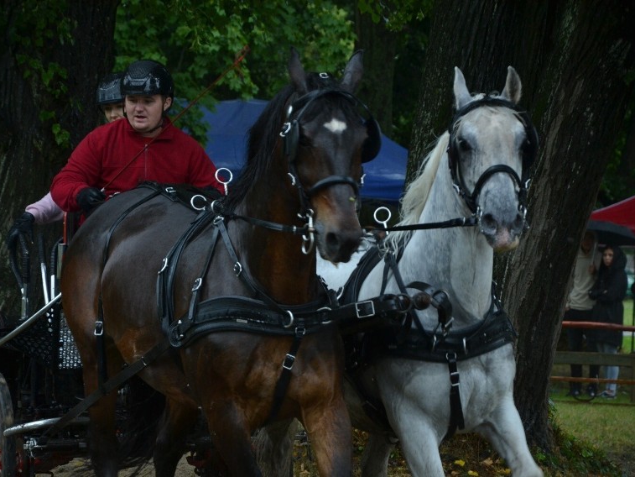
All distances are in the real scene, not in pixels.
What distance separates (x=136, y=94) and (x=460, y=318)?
2.35 metres

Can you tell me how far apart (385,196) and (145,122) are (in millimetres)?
16325

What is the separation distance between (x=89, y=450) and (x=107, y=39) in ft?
23.5

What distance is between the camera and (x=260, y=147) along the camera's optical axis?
785 cm

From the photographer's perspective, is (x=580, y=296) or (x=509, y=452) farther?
(x=580, y=296)

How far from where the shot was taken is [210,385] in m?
7.62

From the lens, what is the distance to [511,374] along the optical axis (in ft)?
28.0

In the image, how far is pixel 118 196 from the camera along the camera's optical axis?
10035mm

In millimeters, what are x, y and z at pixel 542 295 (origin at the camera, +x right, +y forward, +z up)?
(1608, 13387, -405)

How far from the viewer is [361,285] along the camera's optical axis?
9.44 meters

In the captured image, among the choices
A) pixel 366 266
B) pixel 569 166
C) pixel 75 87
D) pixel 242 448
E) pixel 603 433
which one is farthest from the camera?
pixel 603 433

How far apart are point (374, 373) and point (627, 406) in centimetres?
1584

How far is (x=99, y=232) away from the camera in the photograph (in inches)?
385

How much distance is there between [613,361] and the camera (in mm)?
24555

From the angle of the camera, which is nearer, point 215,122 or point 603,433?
point 603,433

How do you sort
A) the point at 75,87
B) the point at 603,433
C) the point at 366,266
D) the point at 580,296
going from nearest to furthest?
the point at 366,266 < the point at 75,87 < the point at 603,433 < the point at 580,296

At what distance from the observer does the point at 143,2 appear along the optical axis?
751 inches

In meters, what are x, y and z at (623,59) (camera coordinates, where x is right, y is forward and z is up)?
(2.10, 12.84, 1.23)

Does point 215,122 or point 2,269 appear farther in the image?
point 215,122

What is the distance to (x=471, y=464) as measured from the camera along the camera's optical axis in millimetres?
13269

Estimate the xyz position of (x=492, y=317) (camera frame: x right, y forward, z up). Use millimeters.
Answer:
(810, 8639, -366)

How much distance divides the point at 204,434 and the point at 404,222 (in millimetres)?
1711

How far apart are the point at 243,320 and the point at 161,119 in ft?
9.80
